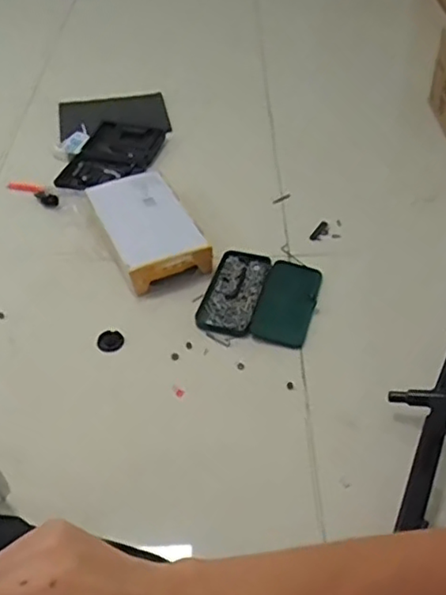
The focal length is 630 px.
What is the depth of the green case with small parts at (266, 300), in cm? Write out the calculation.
Edge pixels: (207, 287), (314, 311)
Actual size ≈ 25.0 cm
Size in the image = sqrt((314 - 207)^2 + (311 - 287)^2) = 110 px
Distance from the camera = focal length * actual size / size in the image = 630 * 25.0 / 110 = 143.2 cm
